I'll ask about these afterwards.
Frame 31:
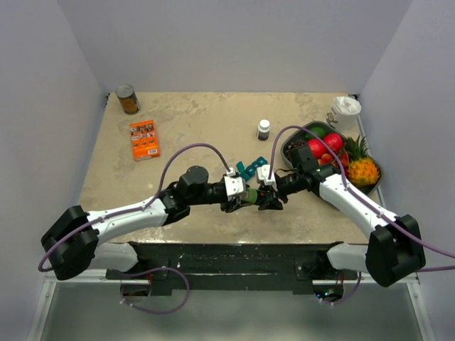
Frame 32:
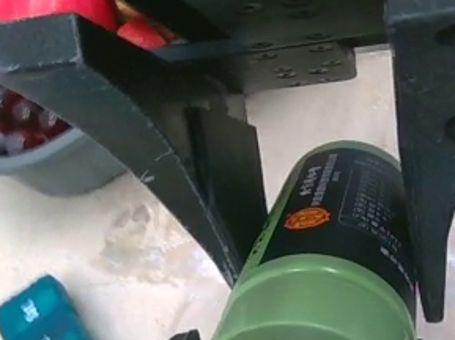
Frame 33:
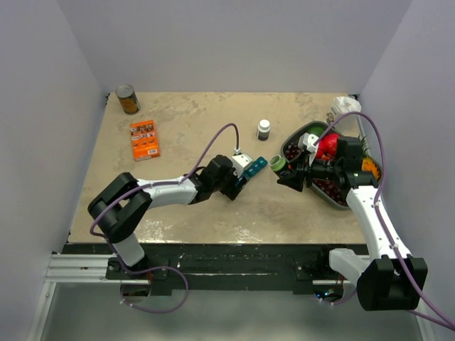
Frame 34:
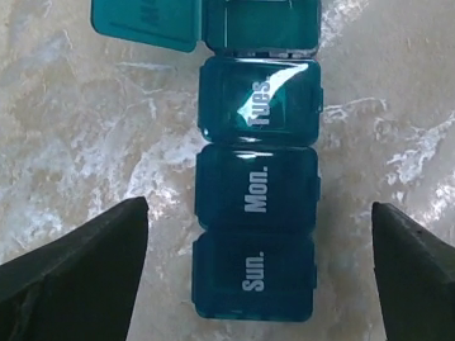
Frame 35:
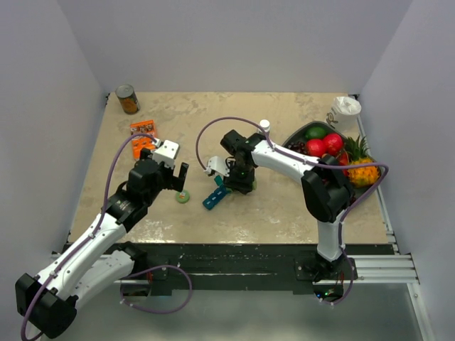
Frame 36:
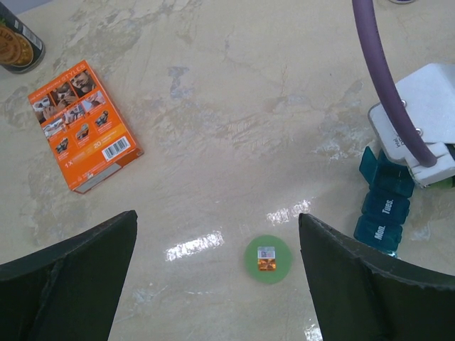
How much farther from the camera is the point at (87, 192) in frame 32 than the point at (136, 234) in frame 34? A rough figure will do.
29 centimeters
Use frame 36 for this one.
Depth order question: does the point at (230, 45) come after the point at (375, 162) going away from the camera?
yes
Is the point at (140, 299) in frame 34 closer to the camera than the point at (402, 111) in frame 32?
no
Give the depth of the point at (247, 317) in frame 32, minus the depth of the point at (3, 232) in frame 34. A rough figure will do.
-7 centimeters
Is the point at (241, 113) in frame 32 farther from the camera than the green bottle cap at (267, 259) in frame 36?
no
